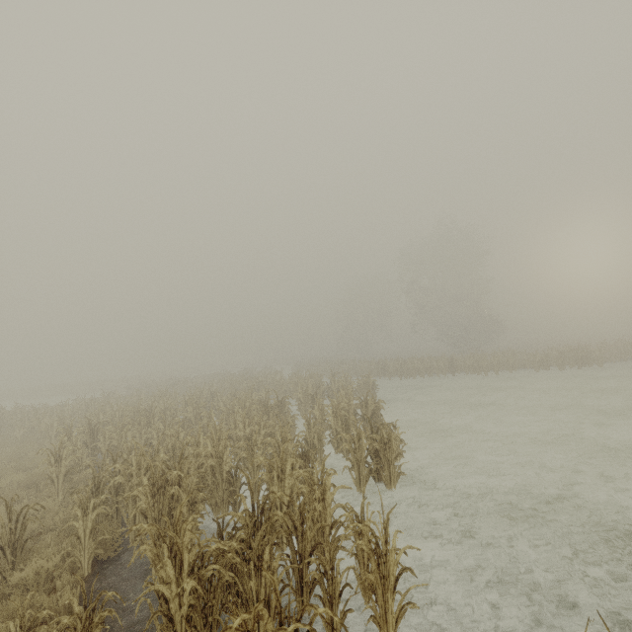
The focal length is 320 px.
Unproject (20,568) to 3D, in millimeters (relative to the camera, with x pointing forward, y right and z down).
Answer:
(5652, -5290, 4513)

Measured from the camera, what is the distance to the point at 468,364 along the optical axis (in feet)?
90.4

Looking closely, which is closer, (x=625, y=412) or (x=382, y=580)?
(x=382, y=580)

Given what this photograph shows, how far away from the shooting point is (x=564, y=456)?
979 centimetres

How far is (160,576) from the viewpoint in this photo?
4.06 metres

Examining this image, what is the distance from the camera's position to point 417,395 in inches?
826

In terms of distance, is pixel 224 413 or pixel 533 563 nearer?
pixel 533 563

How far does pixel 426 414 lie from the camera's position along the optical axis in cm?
1606

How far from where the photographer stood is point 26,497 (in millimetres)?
8773

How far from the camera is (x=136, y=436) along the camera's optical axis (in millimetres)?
11906

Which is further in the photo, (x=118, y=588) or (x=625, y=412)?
(x=625, y=412)

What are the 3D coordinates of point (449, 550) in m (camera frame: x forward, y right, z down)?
(5.96, 2.52, 4.42)

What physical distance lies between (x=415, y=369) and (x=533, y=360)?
30.6 feet

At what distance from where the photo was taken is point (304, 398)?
17250 millimetres

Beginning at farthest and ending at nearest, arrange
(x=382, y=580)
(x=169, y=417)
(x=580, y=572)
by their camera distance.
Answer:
(x=169, y=417), (x=580, y=572), (x=382, y=580)

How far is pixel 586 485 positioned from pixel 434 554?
509cm

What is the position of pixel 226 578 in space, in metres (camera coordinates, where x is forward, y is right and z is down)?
(3.91, -1.11, 3.24)

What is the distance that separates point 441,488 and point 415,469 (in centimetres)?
133

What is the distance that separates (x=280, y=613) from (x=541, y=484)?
8323 mm

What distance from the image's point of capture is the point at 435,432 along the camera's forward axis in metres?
13.2

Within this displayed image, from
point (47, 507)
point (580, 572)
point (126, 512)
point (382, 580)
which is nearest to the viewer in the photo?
point (382, 580)

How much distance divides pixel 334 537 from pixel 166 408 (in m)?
11.9
